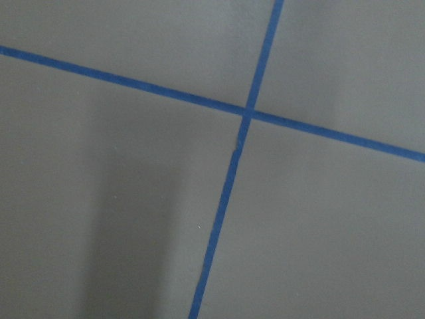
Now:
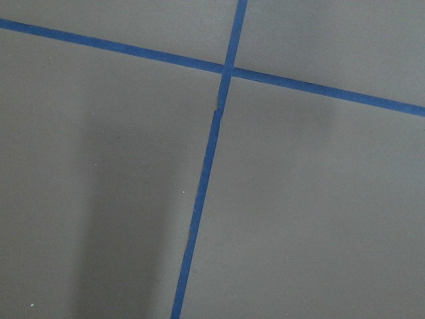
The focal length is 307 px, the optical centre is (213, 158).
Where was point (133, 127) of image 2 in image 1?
[154, 163]
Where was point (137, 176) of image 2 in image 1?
[156, 209]
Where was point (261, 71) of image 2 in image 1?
[280, 115]
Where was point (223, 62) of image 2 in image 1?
[244, 105]
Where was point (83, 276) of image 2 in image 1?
[97, 304]
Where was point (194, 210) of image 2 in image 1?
[208, 245]
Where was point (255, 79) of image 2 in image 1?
[273, 122]
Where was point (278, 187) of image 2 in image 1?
[291, 227]
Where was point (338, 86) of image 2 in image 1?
[352, 133]
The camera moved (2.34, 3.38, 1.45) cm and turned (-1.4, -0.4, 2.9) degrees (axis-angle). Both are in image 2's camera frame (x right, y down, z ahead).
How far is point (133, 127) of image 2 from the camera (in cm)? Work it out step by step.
Same point in image 1: (154, 163)
Lens distortion: small
Without the rotation = (154, 163) rotated by (1.4, 0.4, -2.9) degrees = (156, 158)
Shift in y = 158 - 127 = 31 px
Pixels from centre = 158 - 158 = 0 px
Depth = (focal length · move down - pixels from centre · move ahead) / shift = (307 · 3.38 - 0 · 1.45) / 31 = (1037.66 - 0) / 31 = 1037.66 / 31 = 33.5 cm
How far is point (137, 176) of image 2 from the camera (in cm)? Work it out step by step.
Same point in image 1: (156, 209)
Lens distortion: small
Without the rotation = (156, 209) rotated by (1.4, 0.4, -2.9) degrees = (161, 204)
Shift in y = 204 - 176 = 28 px
Pixels from centre = 204 - 158 = 46 px
Depth = (focal length · move down - pixels from centre · move ahead) / shift = (307 · 3.38 - 46 · 1.45) / 28 = (1037.66 - 66.7) / 28 = 970.96 / 28 = 34.7 cm
